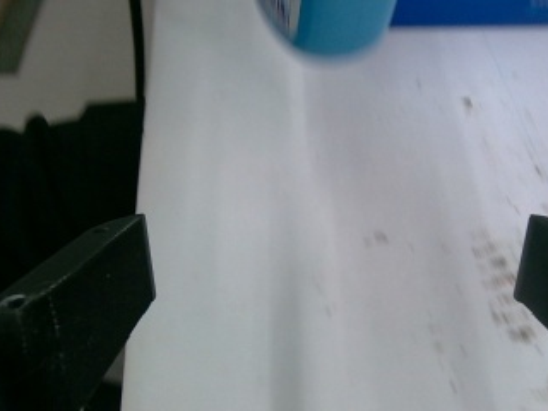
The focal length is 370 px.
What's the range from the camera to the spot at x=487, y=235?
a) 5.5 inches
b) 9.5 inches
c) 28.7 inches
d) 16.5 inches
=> b
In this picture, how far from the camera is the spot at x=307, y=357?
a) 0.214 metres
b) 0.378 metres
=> a
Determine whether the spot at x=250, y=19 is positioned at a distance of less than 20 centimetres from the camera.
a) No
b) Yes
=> a
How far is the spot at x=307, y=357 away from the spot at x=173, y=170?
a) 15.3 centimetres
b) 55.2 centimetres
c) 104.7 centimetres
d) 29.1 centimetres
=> a
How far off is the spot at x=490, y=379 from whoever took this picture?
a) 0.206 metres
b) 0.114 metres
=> a
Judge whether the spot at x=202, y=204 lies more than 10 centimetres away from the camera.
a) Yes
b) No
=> a
